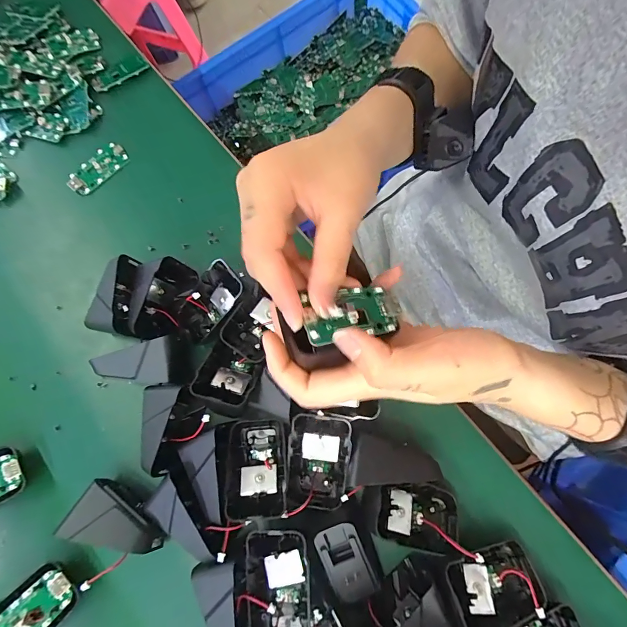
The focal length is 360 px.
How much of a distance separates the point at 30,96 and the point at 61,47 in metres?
0.08

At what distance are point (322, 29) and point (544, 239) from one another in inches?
31.23

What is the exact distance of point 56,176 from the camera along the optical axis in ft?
1.23

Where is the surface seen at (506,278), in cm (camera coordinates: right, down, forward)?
(15.6, -2.9, 29.5)

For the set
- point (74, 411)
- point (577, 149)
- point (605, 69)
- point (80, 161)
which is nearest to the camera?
point (605, 69)

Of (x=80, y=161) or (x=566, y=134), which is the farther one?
(x=80, y=161)

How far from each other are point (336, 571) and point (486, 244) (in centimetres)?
27.9

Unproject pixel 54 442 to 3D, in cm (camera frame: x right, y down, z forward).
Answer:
(-22.2, 11.1, 31.2)

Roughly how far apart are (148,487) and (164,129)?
14.02 inches

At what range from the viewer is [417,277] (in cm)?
37.6

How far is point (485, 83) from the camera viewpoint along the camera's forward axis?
8.95 inches

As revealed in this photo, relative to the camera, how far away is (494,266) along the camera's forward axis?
303 millimetres

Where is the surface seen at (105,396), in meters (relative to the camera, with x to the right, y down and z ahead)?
(-0.182, 0.072, 0.319)

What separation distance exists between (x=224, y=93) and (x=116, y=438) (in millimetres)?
734

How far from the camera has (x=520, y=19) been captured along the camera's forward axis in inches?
7.55

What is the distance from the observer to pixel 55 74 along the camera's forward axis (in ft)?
1.29

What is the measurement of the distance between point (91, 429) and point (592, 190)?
39.6 cm

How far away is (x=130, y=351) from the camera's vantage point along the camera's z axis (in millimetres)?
284

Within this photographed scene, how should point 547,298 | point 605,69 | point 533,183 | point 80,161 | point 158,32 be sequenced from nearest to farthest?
point 605,69
point 533,183
point 547,298
point 80,161
point 158,32

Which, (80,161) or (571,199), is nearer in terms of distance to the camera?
(571,199)

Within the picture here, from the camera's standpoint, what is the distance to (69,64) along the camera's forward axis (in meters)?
0.39

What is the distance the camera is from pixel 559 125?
0.19 meters

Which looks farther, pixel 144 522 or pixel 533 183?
pixel 144 522
